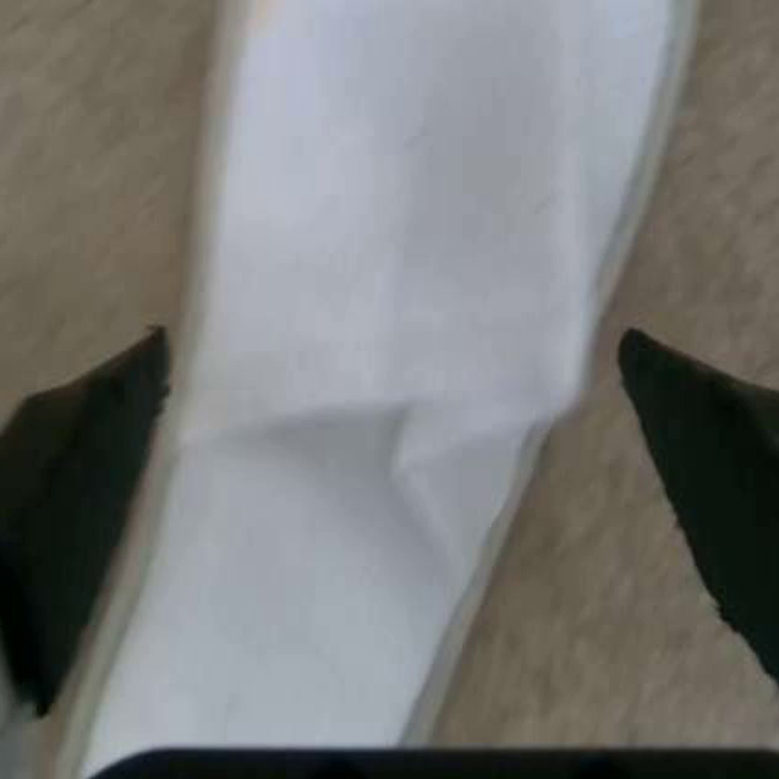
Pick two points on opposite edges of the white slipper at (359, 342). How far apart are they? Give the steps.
True size ≈ 10.6 cm
Endpoints: (192, 308), (581, 387)
Apparent size = √((581 − 192)² + (387 − 308)²) = 397 px
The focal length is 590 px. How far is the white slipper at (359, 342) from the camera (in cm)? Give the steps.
Distance from the camera = focal length × true size / apparent size = 590 × 10.6 / 397 = 15.8 cm
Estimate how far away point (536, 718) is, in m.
0.17
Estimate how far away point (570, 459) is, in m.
0.16
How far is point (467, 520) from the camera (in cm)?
16.0
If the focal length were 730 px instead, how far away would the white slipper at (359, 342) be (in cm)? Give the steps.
Distance from the camera = focal length × true size / apparent size = 730 × 10.6 / 397 = 19.5 cm
